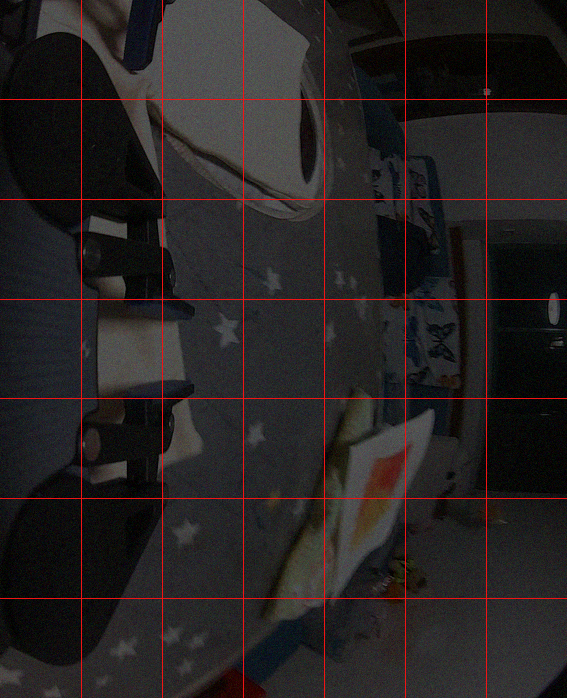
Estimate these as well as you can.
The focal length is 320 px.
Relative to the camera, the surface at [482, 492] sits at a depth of 208.5 centimetres.
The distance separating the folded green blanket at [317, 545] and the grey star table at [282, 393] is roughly 18.8 centimetres.
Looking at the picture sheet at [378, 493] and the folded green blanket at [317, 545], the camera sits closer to the folded green blanket.
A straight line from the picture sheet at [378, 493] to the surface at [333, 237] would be 35.8 centimetres long.
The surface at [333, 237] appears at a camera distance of 36.4 centimetres.
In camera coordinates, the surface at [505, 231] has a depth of 163.4 centimetres.
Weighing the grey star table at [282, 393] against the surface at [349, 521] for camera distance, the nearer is the grey star table at [282, 393].
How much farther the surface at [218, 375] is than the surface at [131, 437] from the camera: 14.2 centimetres.
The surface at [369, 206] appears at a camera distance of 48.4 centimetres.
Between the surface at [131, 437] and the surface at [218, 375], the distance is 14.2 centimetres.
